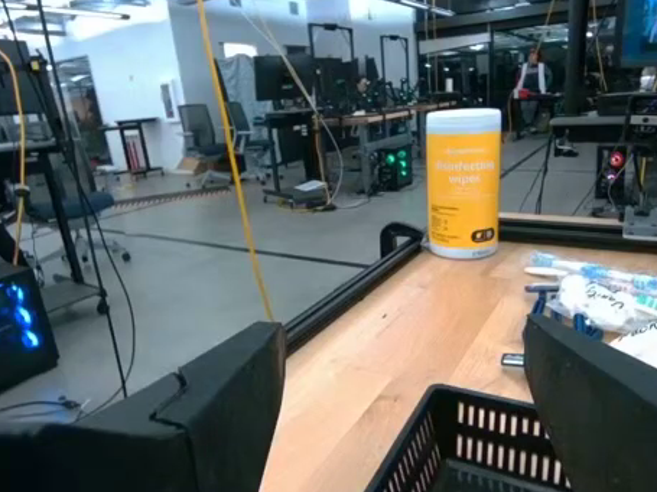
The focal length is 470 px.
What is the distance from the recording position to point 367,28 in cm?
581.4

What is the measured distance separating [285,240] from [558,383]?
374.0 cm

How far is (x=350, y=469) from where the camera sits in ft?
1.056

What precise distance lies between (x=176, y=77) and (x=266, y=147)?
1755 millimetres

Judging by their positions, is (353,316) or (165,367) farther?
(165,367)

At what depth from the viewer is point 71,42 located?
6.240m

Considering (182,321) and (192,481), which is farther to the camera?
(182,321)

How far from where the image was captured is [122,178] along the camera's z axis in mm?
6530

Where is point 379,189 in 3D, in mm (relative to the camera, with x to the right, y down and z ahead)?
(565, -620, 5147)

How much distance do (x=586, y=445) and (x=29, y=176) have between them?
309.9 centimetres

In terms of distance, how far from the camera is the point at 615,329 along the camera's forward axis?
40.8cm

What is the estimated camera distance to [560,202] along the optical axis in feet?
12.414

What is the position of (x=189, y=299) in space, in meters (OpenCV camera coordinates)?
(-0.829, 0.323, 2.876)

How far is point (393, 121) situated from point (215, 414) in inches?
218.00

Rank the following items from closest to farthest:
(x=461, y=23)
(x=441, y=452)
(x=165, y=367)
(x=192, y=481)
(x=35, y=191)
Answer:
(x=192, y=481) < (x=441, y=452) < (x=165, y=367) < (x=35, y=191) < (x=461, y=23)

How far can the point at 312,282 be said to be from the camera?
2.970 metres

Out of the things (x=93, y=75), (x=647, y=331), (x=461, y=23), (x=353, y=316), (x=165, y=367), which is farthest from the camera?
(x=93, y=75)

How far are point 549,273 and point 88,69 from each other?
7.070 metres

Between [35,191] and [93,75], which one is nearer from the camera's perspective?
[35,191]

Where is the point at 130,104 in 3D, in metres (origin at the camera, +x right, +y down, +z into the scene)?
(-2.635, -1.893, 6.431)

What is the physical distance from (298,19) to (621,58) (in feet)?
18.088

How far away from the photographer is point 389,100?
216.36 inches

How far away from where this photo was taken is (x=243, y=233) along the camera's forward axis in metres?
4.149
